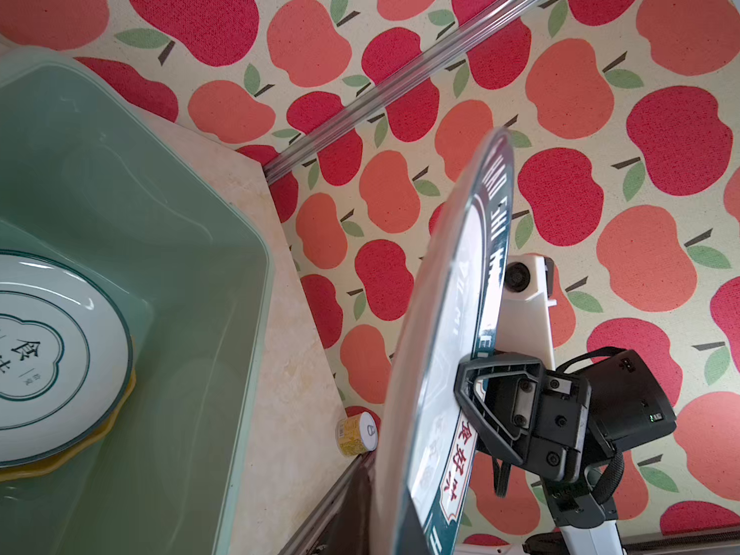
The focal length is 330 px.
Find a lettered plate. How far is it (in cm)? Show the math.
Location: (17, 339)
Opposite edges: (18, 252), (18, 464)
Apparent size = 464 - 252 = 212 px
Physical size ≈ 17.8 cm
Distance = focal length * physical size / apparent size = 330 * 17.8 / 212 = 27.7 cm
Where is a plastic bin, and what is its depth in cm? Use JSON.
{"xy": [40, 171], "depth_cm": 31.7}
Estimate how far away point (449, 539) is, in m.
0.18
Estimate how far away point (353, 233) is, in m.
0.84
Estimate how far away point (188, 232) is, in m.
0.39
